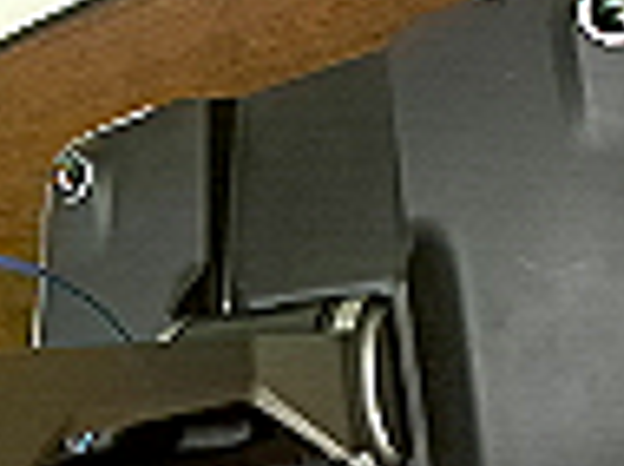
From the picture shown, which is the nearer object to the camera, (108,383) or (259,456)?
(108,383)

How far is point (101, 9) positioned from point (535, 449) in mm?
929

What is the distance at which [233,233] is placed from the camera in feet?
1.863

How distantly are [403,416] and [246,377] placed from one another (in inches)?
5.50

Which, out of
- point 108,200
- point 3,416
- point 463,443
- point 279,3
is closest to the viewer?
point 3,416

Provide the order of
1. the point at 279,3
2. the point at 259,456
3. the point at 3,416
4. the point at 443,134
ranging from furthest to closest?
the point at 279,3 → the point at 443,134 → the point at 259,456 → the point at 3,416

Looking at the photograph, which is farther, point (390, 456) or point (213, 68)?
point (213, 68)

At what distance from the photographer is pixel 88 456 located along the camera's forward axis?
295 millimetres

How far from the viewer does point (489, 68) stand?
45.3cm

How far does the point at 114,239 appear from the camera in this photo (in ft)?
1.972

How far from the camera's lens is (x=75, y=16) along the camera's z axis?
1.012m

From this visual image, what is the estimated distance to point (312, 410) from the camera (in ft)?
1.069

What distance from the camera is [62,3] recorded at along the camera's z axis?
0.988m

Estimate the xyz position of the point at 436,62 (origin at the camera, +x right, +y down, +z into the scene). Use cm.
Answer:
(9.8, -13.5, 47.4)

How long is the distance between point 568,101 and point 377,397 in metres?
0.247

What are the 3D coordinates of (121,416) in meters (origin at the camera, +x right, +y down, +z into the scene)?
(-0.069, 0.067, 0.214)

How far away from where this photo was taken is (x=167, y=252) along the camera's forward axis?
562 mm

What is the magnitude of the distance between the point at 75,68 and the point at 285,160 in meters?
0.598

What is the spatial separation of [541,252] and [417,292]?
0.089m

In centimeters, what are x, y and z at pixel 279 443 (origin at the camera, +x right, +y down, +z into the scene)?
(-1.9, 12.2, 34.0)

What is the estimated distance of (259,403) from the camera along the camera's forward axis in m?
0.298

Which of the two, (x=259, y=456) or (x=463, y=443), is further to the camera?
(x=463, y=443)

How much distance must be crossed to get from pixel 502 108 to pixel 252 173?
0.246m
